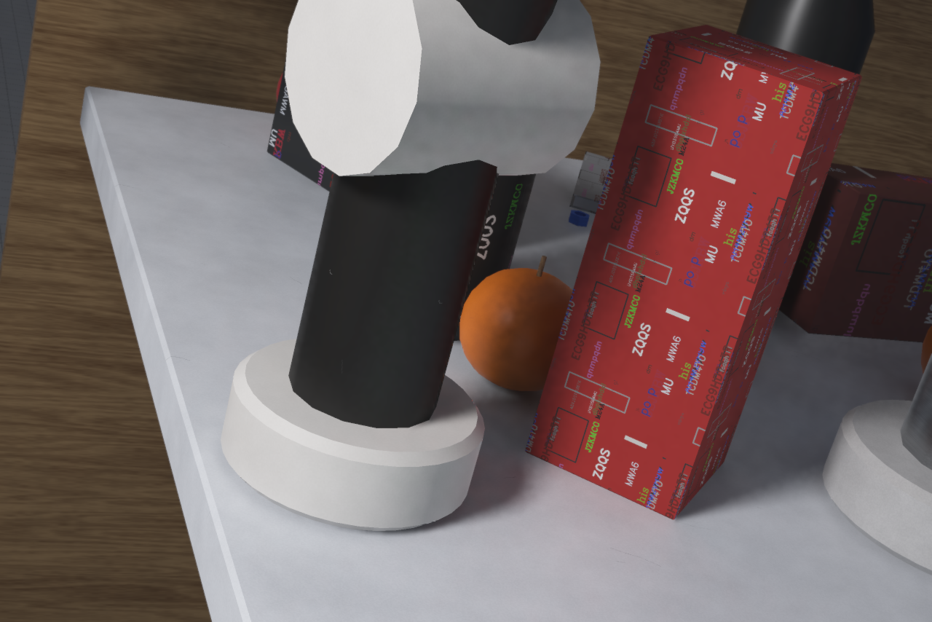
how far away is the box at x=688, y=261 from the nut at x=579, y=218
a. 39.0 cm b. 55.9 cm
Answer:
a
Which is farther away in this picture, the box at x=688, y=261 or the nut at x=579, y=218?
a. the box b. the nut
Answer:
b
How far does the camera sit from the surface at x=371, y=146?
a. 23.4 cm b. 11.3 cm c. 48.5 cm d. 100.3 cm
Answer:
c
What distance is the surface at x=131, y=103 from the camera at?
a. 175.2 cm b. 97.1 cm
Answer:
b
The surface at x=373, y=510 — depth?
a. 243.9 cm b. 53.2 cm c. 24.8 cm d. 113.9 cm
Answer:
b
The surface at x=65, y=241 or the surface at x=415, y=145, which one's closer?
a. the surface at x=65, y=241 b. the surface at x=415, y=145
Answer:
b
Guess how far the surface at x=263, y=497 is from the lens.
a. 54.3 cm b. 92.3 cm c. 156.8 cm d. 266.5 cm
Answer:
a
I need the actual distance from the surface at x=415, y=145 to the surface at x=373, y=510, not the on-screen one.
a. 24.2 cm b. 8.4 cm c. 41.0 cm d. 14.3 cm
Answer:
d
